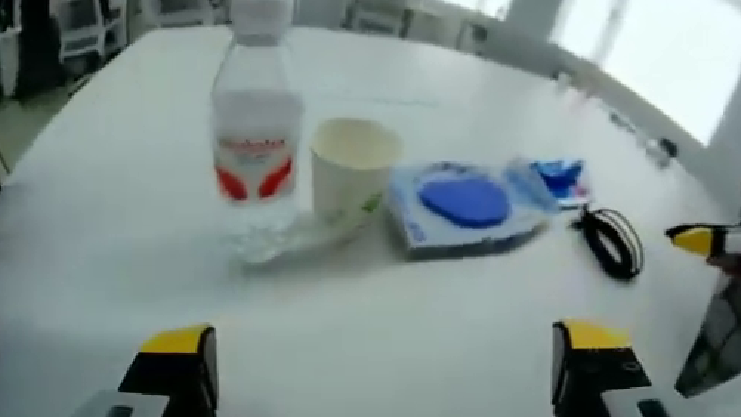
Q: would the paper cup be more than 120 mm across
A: no
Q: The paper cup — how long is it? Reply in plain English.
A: I'd put the paper cup at 86 mm.
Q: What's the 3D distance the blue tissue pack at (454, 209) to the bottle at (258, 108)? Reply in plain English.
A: Around 214 mm, point to point.
